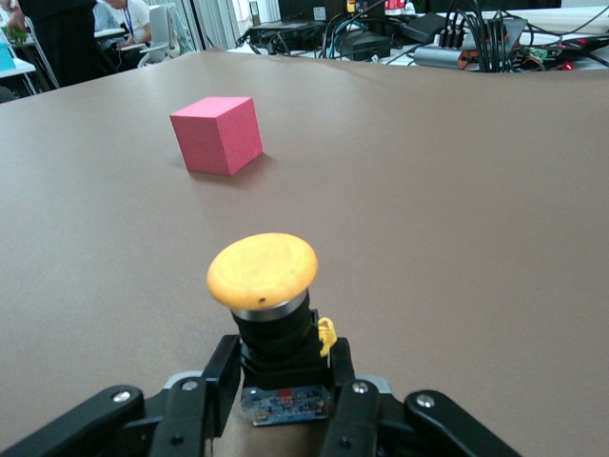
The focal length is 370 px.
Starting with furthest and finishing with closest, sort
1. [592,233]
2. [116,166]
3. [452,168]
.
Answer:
[116,166] → [452,168] → [592,233]

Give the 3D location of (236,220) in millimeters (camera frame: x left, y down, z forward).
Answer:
(56, -10, 294)

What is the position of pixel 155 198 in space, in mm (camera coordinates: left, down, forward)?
(142, -32, 344)

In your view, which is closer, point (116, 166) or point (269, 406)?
point (269, 406)

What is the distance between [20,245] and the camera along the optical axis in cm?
30.5

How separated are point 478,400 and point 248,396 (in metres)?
0.094

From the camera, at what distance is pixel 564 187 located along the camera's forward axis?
0.273 meters

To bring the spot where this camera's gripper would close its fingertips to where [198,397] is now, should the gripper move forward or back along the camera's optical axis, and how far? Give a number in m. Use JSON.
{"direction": "back", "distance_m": 0.053}

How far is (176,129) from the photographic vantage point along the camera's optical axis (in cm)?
35.9

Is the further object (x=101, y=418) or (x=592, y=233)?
(x=592, y=233)

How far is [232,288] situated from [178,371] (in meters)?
0.094

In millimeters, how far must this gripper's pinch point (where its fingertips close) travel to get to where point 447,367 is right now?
74

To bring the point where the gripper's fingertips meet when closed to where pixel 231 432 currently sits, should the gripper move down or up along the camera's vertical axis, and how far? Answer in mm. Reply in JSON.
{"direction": "down", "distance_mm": 22}

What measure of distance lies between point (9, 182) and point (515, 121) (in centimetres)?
57.3

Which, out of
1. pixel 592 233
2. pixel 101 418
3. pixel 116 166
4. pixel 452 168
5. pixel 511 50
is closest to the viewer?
pixel 101 418

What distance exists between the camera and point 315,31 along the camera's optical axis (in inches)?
37.85

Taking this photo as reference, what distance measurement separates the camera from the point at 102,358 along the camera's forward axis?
0.643 ft

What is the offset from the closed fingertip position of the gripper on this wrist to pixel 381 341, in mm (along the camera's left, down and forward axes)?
(-47, -8, 18)

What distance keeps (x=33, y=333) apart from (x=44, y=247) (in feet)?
0.352

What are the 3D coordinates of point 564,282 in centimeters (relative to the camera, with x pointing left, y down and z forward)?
(-13.9, 2.7, 19.8)

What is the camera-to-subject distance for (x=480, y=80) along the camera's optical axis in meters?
0.518

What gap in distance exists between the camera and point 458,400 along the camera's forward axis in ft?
0.503

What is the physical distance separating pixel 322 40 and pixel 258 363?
3.305 feet

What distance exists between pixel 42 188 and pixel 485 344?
0.448 metres

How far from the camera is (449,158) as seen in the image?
1.102 feet

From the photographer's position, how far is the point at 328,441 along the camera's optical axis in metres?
0.086
